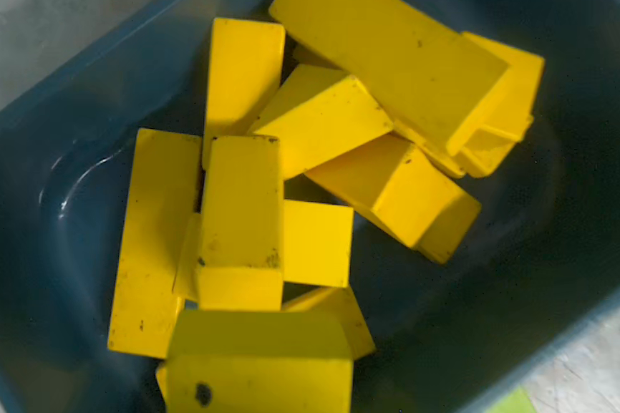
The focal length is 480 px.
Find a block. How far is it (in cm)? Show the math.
Position in the image: (163, 187)
Opposite edges: (122, 238), (181, 247)
Apparent span = √((181 − 122)² + (247 − 238)²) = 60 px
Physical span ≈ 2.5 cm
Depth = focal length × physical span ÷ apparent span = 480 × 2.5 ÷ 60 = 20.0 cm
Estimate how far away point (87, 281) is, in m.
0.220
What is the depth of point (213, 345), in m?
0.074
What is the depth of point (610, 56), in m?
0.172
